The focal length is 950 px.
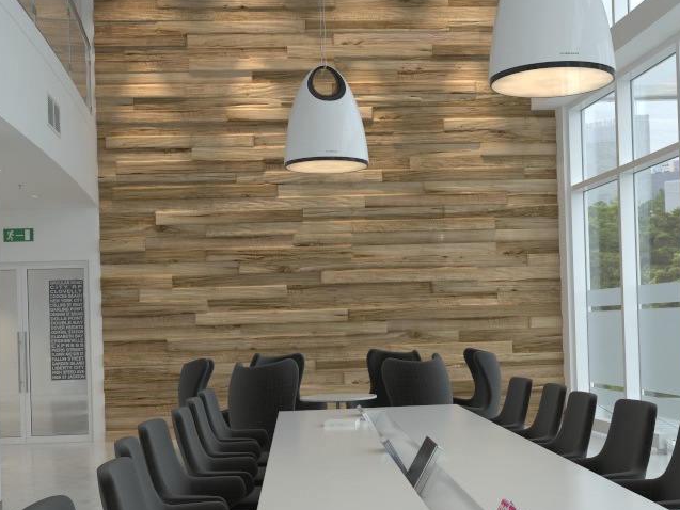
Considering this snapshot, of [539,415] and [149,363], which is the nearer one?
[539,415]

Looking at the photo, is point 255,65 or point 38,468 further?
point 255,65

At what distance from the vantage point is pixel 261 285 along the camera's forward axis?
12.7 m

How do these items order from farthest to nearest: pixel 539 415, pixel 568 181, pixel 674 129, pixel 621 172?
pixel 568 181 > pixel 621 172 > pixel 674 129 > pixel 539 415

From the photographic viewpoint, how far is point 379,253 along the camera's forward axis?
41.9ft

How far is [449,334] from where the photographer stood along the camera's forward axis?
41.6 feet

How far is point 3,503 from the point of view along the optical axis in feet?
27.0

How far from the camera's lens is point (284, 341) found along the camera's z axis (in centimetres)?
1262

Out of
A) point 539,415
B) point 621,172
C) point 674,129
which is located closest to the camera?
point 539,415

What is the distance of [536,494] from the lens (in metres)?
3.72

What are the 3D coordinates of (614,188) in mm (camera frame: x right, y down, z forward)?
(3377, -823, 11535)

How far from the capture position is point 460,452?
16.4 feet

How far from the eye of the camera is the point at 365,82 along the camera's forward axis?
12907mm

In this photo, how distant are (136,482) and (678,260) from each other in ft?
25.1

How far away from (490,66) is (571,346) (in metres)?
6.69

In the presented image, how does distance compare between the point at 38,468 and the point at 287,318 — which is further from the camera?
the point at 287,318

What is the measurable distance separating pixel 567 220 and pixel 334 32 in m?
4.01

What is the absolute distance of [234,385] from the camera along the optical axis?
28.0 feet

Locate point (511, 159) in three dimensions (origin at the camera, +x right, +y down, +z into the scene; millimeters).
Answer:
(2340, -1297, 12858)

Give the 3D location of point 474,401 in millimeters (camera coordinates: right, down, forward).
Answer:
(1456, 1588, 10109)

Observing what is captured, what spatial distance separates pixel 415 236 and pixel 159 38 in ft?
14.0

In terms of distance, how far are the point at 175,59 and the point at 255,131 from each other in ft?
4.64

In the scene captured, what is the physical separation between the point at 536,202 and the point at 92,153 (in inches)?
230
